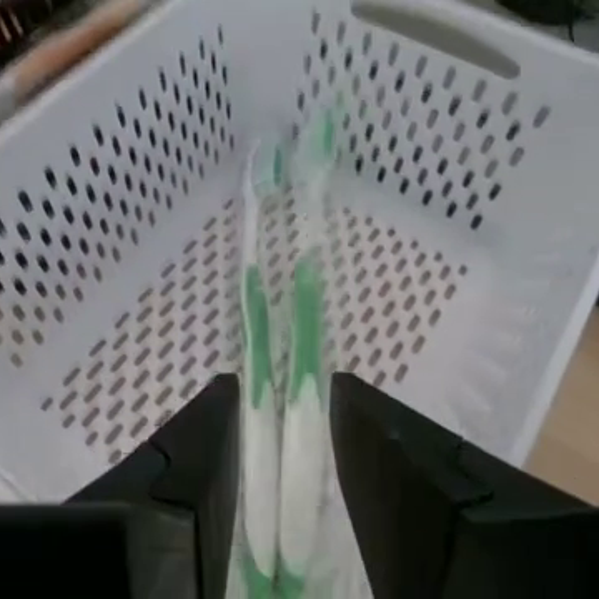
The approach depth from the fingertips to the green-and-white toothbrush at pixel (306, 336) is about 9.7 cm.
The side of the gripper that the green-and-white toothbrush at pixel (306, 336) is on is the right.
